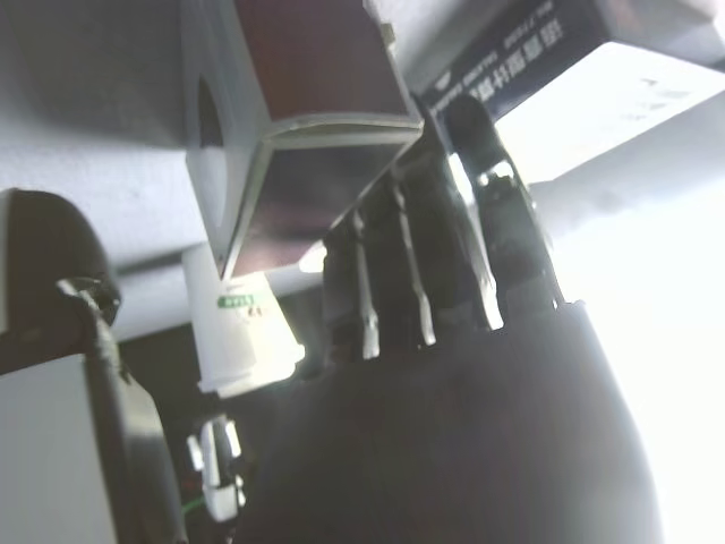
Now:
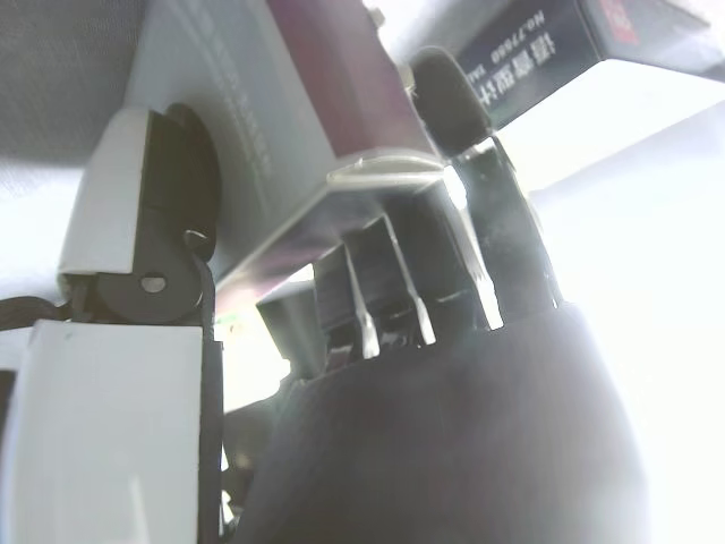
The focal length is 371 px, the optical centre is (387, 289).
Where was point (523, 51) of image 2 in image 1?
[534, 37]
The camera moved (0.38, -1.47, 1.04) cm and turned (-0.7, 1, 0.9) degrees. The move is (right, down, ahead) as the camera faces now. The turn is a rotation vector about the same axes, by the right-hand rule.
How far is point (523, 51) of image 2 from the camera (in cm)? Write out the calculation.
Match in image 1: (534, 37)
Lens distortion: small
Corrected for the turn = (534, 37) rotated by (0.7, -1, -0.9) degrees = (524, 30)
Disparity in y = 30 - 51 = -21 px
Pixels from centre = 30 - 289 = -259 px
Depth = (focal length * move down - pixels from centre * move ahead) / disparity = (371 * (-1.47) - (-259) * 1.04) / (-21) = (-545.37 - (-269.36)) / (-21) = -276.01 / (-21) = 13.1 cm
